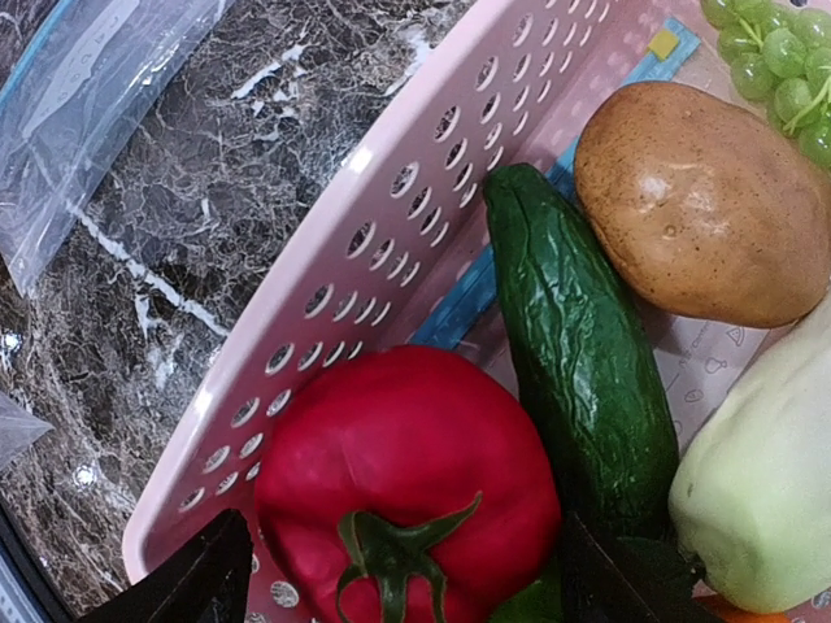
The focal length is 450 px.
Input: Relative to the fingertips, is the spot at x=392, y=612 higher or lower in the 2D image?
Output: Lower.
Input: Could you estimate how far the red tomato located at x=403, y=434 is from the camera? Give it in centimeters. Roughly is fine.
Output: Roughly 9 cm.
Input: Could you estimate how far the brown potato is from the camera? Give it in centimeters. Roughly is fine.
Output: Roughly 9 cm.
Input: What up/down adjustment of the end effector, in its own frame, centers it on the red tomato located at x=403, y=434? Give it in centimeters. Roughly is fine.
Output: 3 cm up.
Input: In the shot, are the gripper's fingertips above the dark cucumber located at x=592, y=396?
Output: No.
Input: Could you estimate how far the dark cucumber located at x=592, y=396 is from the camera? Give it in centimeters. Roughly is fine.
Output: Roughly 11 cm.
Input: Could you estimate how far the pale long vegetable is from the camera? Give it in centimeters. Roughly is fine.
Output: Roughly 7 cm.
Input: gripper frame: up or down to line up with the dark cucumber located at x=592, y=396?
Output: Up.
